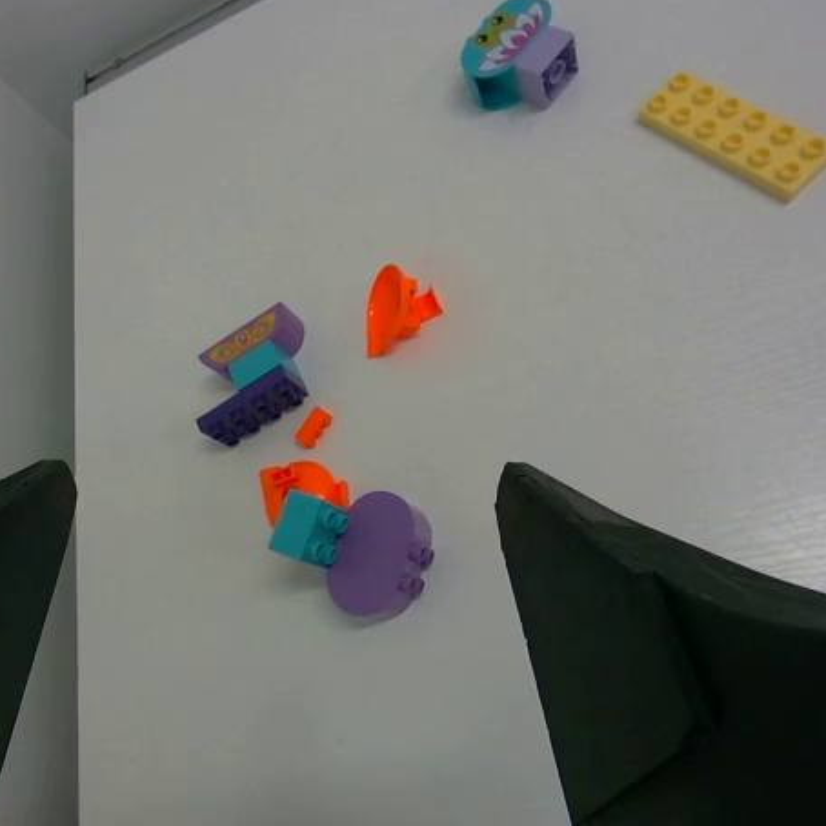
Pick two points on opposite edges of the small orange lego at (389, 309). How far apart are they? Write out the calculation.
Actual span ≈ 3.9 cm
Opposite edges: (372, 287), (411, 336)
Span in pixels = √((411 - 372)² + (336 - 287)²) = 63 px
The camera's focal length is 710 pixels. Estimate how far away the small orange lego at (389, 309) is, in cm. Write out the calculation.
Distance from the camera = focal length · actual span / span in pixels = 710 · 3.9 / 63 = 44.0 cm
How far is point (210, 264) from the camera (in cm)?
51.6
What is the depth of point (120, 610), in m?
0.45
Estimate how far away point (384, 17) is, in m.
0.52
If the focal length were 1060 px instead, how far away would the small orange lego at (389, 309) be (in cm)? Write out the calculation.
Distance from the camera = focal length · actual span / span in pixels = 1060 · 3.9 / 63 = 65.6 cm
